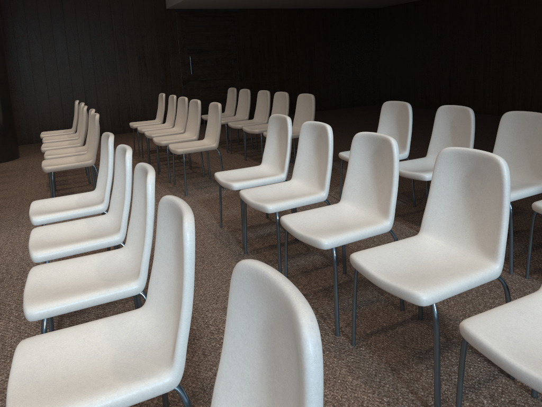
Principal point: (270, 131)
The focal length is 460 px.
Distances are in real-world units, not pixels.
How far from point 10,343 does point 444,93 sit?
9582 millimetres

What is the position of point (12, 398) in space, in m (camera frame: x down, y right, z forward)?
(0.72, -0.69, 1.25)

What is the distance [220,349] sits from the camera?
85.5 inches

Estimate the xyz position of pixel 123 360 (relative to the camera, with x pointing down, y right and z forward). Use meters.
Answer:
(0.69, -0.45, 1.40)

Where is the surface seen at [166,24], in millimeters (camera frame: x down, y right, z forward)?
(-2215, -2142, 9554)

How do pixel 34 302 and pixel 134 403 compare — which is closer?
pixel 134 403

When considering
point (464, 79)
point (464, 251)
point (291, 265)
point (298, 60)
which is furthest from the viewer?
point (298, 60)

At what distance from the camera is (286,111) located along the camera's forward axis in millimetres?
5921

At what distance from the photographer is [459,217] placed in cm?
206

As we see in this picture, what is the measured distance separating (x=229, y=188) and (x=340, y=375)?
1.60m

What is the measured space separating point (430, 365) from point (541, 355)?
759mm

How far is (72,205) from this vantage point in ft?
10.0

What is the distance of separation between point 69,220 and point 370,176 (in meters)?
2.90

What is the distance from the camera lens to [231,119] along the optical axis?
709 centimetres

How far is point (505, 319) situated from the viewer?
1.48 metres

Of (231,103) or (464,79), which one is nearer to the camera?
(231,103)

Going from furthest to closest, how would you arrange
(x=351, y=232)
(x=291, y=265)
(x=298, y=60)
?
1. (x=298, y=60)
2. (x=291, y=265)
3. (x=351, y=232)

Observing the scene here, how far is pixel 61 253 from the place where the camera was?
2254 mm

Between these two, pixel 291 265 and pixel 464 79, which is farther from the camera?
pixel 464 79

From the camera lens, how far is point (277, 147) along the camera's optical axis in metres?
3.69

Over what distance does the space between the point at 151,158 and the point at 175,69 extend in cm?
348

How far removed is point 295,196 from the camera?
2945 mm

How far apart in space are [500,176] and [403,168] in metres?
1.65
